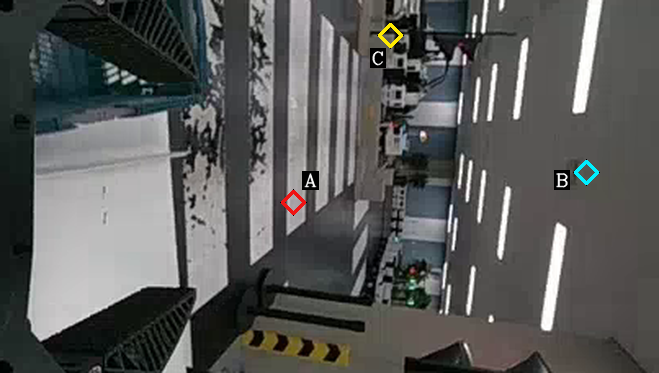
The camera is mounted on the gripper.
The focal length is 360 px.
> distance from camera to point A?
Approx. 11.4 ft
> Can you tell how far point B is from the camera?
Approx. 10.8 ft
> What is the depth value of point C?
Approx. 20.4 ft
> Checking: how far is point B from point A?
Approx. 9.1 ft
